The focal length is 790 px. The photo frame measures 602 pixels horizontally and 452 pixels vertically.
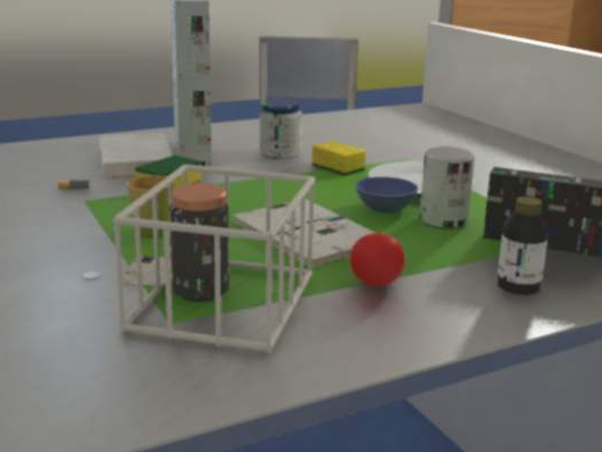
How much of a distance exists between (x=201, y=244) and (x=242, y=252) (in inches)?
6.94

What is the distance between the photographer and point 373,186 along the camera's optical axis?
1.28 meters

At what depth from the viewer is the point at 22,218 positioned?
1178mm

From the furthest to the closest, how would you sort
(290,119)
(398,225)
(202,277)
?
(290,119) > (398,225) > (202,277)

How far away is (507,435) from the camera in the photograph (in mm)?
1921

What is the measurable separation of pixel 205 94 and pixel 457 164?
0.49 metres

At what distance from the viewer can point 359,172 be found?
4.695 feet

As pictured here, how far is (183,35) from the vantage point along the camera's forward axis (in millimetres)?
1335

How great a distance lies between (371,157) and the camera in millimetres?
1527

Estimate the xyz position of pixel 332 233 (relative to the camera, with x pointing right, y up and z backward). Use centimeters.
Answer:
(4.4, -1.0, -111.8)

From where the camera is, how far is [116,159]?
4.541ft

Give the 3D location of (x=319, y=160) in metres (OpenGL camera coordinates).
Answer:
(0.035, 0.120, -1.442)

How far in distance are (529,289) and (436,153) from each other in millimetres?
273

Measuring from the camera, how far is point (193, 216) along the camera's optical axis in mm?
891

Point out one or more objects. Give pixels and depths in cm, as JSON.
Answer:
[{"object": "book", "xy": [326, 232], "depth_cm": 112.1}, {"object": "box", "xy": [131, 152], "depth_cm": 142.6}, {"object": "jar", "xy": [279, 128], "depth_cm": 147.5}]

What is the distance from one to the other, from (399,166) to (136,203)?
67.9cm

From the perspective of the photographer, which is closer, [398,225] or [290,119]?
[398,225]

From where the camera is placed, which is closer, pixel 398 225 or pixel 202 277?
pixel 202 277
